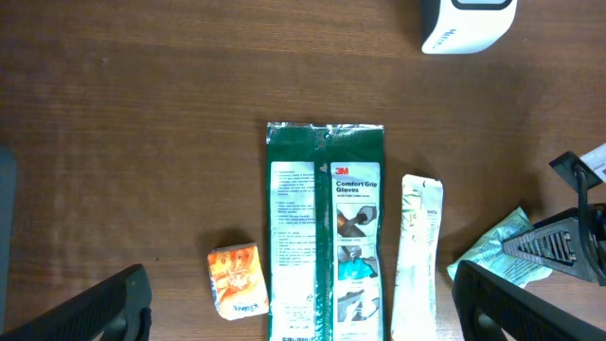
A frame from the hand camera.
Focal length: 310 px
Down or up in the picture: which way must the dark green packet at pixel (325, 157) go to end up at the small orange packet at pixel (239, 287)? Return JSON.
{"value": "down"}
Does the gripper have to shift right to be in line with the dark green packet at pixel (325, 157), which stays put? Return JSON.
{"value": true}
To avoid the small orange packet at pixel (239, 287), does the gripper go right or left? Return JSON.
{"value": "right"}
